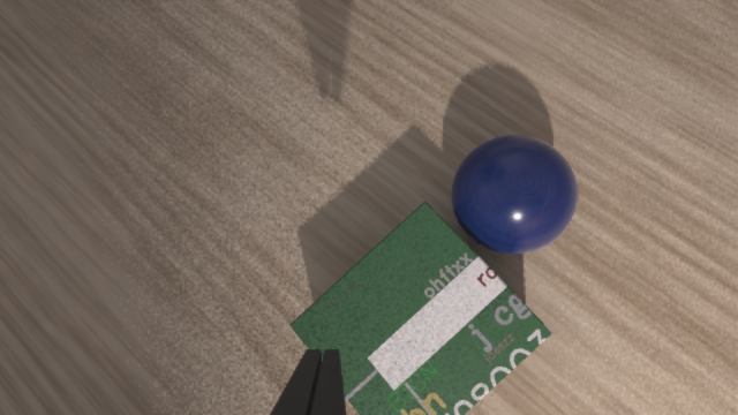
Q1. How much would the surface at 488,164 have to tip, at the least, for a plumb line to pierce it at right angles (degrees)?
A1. 36 deg

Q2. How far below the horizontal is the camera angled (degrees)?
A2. 77 deg

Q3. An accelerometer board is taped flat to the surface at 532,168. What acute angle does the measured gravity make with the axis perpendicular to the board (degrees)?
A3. 12 deg

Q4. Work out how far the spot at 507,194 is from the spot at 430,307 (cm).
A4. 5.8 cm

